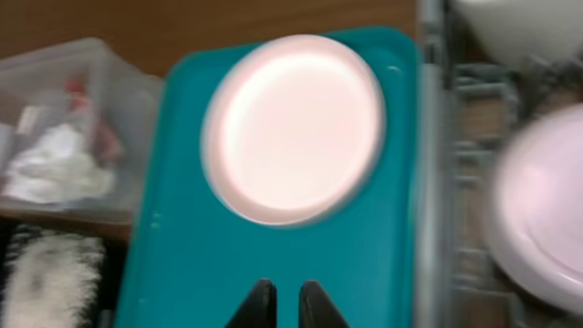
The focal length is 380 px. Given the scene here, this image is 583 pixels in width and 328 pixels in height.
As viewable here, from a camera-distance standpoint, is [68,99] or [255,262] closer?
[255,262]

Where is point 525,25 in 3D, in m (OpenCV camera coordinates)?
(0.142, -0.084, 0.230)

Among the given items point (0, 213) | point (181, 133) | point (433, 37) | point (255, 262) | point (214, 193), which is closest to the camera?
point (433, 37)

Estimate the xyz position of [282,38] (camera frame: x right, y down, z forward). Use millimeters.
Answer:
(-9, -127, 384)

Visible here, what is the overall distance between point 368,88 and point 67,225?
1.433ft

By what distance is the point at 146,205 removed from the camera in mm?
433

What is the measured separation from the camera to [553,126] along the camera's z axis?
19.8 cm

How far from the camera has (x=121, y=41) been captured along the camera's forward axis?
0.559 m

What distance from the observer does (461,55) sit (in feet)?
0.988

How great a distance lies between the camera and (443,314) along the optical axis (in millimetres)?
231

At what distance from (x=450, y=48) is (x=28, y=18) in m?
0.789

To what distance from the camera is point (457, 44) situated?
28.9 centimetres

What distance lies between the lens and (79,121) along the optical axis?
0.504 meters

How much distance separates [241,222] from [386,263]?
0.147 meters

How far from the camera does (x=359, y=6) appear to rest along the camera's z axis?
15.04 inches

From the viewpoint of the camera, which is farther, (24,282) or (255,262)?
(24,282)

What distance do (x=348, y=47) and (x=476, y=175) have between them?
157 mm

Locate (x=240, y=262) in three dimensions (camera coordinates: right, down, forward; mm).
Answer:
(-50, 96, 373)

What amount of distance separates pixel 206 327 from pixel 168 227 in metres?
0.117

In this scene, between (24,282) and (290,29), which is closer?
(290,29)

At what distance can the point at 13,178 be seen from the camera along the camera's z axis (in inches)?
20.38

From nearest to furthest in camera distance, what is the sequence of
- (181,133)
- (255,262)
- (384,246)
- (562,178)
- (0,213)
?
1. (562,178)
2. (384,246)
3. (255,262)
4. (181,133)
5. (0,213)

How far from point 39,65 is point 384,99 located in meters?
0.428
